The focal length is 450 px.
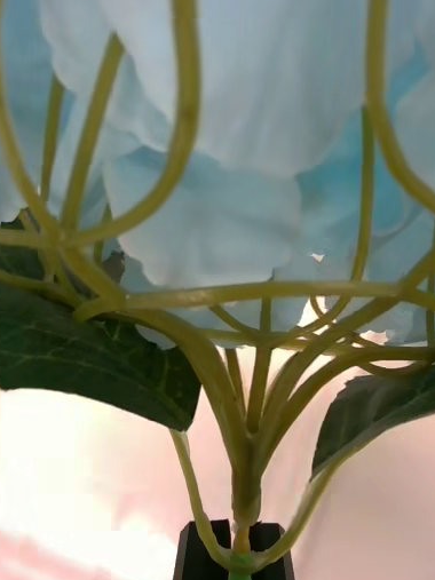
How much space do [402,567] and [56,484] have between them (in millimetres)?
247

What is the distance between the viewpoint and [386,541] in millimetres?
291

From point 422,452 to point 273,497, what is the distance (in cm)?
10.7

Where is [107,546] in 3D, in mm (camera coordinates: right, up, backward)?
(-78, -181, -309)

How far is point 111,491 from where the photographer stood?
1.028ft

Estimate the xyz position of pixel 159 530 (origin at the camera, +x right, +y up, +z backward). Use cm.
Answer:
(-4.0, -16.9, -30.7)

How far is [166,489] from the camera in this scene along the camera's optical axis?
0.309 meters

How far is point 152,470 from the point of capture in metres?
0.312

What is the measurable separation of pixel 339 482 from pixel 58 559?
20.5cm

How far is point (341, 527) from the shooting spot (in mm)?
296

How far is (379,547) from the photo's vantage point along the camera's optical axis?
0.291 m

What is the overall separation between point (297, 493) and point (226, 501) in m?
0.050

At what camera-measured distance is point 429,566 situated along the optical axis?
0.285 m

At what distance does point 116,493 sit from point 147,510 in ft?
0.082

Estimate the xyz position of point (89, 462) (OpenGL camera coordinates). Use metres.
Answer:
(-0.091, -0.124, -0.317)

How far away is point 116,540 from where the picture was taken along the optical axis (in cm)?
30.9

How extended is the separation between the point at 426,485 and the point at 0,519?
0.988ft

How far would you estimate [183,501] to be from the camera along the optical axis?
30.7 centimetres
